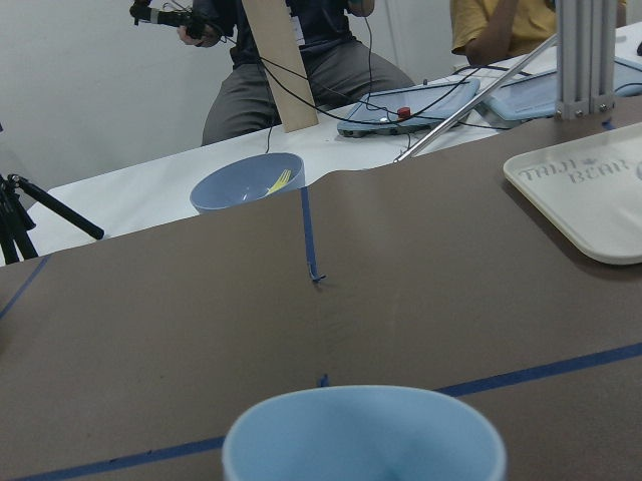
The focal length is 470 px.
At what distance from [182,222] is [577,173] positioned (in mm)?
510

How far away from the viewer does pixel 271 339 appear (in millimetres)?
418

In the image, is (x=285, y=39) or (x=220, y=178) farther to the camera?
(x=285, y=39)

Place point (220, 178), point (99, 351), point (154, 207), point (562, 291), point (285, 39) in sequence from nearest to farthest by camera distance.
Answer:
point (562, 291) < point (99, 351) < point (220, 178) < point (154, 207) < point (285, 39)

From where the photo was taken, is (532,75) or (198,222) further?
(532,75)

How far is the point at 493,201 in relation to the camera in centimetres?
51.3

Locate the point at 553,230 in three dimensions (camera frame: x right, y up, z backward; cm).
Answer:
(22.1, 1.2, -44.6)

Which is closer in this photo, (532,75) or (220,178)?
(220,178)

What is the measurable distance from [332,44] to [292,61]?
40.7 cm

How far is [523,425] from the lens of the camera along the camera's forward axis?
293 mm

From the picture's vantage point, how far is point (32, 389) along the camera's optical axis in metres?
0.445

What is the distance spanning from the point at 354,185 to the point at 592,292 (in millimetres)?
332

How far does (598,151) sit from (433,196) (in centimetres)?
19.5

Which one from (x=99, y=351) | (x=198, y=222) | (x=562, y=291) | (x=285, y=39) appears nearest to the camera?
(x=562, y=291)

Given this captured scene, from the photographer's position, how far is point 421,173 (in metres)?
0.612

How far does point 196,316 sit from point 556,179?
0.416 m

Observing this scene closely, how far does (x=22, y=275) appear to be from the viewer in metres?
0.664

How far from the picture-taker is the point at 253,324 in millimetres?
443

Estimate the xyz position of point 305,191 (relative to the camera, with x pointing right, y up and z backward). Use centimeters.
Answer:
(-2.3, 7.2, -65.3)

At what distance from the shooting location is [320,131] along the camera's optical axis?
1.154 m

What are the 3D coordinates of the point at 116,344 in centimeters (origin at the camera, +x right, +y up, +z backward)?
(-20.6, -10.2, -47.0)

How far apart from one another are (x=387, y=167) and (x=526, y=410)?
413 mm

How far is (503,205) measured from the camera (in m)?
0.503
